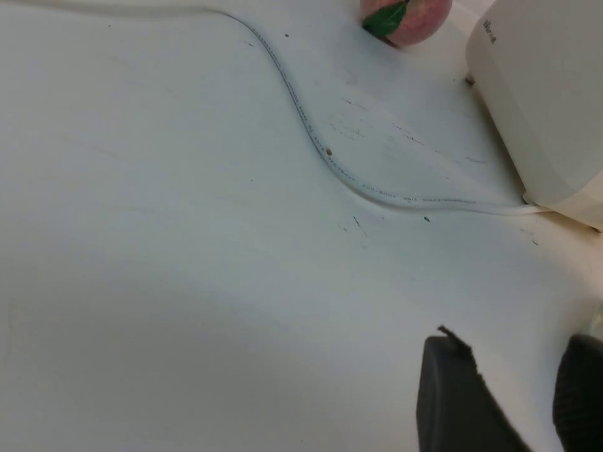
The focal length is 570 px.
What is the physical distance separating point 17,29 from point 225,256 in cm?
14.3

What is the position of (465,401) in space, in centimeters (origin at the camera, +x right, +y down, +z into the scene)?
(2.5, 2.7, 8.7)

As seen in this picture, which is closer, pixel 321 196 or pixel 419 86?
pixel 321 196

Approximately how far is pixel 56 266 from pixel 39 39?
126 mm

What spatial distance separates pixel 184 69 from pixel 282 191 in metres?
0.089

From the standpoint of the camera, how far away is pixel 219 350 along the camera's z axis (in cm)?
21.2

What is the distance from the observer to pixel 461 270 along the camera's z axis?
0.343 m

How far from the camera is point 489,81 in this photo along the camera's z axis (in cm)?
49.2

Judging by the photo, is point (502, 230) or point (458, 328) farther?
point (502, 230)

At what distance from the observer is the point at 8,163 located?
0.213 meters

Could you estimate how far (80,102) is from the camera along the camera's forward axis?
253 mm

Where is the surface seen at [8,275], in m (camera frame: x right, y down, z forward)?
(-0.096, 0.016, 0.186)

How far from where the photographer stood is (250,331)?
8.90 inches

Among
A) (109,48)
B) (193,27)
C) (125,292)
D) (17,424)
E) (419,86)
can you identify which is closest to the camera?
(17,424)

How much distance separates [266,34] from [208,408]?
0.275 meters

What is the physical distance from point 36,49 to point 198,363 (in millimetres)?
164

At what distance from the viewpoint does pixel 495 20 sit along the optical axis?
0.506 m

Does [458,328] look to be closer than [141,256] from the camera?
No

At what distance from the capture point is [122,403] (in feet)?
0.590

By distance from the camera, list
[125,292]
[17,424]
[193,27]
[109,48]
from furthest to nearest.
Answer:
[193,27], [109,48], [125,292], [17,424]

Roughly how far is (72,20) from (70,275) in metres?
0.154

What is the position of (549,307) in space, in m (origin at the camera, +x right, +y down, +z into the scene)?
(0.160, 0.053, 0.369)

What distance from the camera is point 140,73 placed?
0.948 ft
